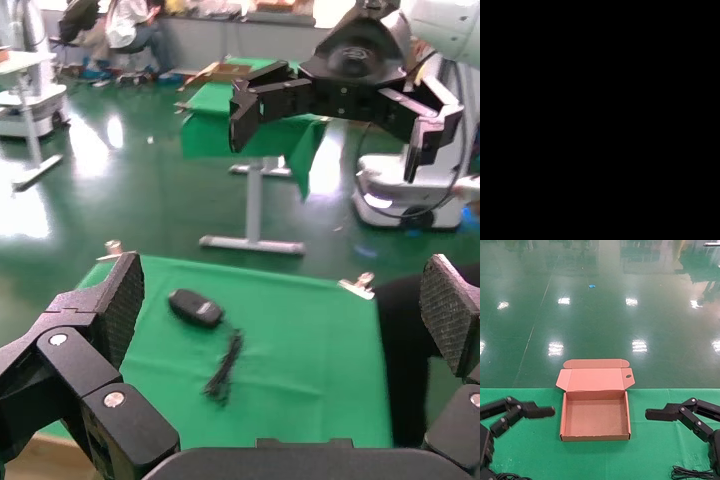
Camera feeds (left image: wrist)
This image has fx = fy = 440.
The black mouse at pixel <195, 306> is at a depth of 0.79 m.
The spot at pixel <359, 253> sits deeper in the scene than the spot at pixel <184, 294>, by 1.62 m.
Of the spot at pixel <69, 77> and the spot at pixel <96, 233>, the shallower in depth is the spot at pixel <96, 233>.
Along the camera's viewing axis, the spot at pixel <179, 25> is 5.43 m out.
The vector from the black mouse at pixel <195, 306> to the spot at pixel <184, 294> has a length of 0.04 m.
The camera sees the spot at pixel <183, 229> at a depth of 2.75 m.
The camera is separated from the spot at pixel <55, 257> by 2.47 m.
